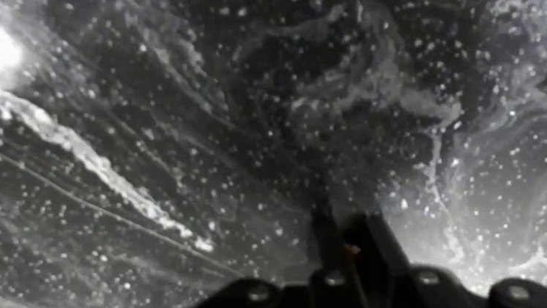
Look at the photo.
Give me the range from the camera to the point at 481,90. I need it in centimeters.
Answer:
15.4
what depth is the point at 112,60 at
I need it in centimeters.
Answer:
15.0
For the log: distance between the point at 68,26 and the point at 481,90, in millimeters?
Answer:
114
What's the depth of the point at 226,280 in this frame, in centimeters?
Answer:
17.7
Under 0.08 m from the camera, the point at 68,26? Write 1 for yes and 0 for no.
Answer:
0
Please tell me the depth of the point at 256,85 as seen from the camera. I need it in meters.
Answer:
0.152
